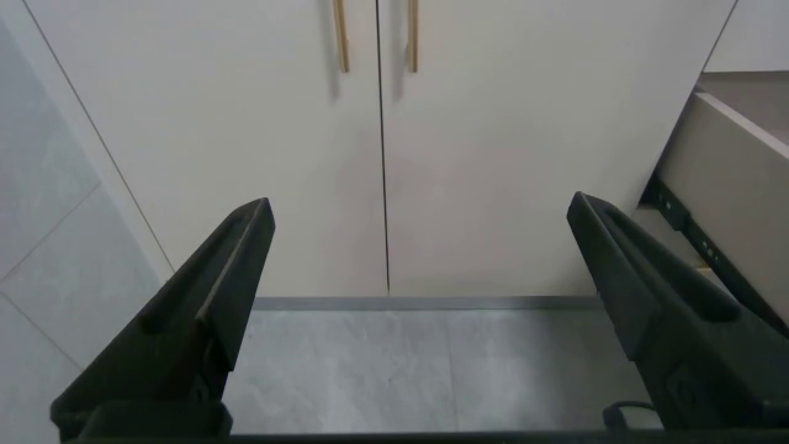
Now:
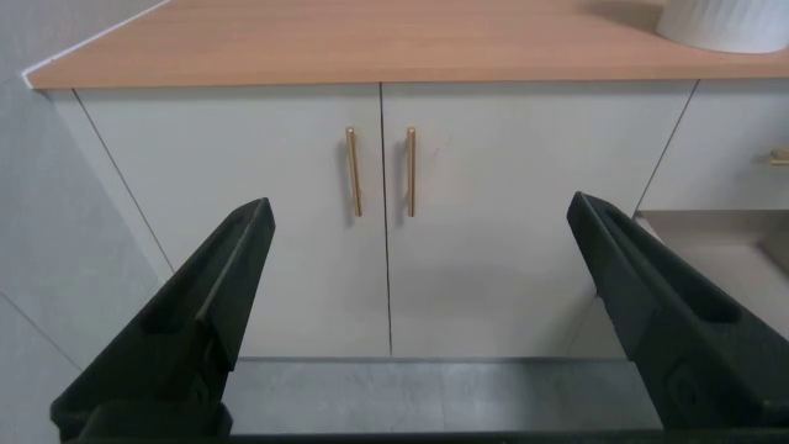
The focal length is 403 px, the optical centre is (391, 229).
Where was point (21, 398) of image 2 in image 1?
out of view
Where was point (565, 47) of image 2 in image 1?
out of view
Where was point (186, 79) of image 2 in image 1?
out of view
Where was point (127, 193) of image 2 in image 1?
[52, 49]
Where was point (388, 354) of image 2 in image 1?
[386, 292]
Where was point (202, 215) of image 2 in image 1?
[150, 83]
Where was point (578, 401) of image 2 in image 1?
[608, 350]
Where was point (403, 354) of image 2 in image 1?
[403, 293]
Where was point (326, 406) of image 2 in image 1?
[312, 356]
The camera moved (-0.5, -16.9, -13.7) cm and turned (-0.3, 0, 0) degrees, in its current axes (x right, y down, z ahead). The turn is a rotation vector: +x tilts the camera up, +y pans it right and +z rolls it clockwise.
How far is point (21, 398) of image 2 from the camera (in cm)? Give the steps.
In image 1: out of view, so can't triangulate
Estimated depth ≈ 50.1 cm
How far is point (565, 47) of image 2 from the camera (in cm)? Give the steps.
In image 1: out of view, so can't triangulate
Estimated depth ≈ 55.0 cm
